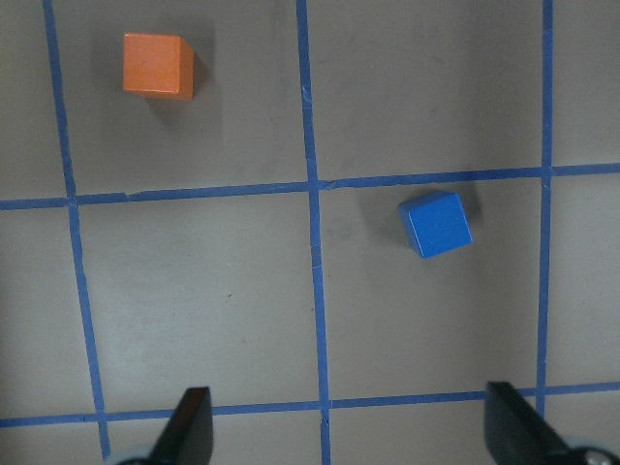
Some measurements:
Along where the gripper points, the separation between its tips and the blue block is 25.6 cm.
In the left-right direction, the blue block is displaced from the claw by 9.8 cm right.
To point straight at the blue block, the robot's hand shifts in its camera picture up.
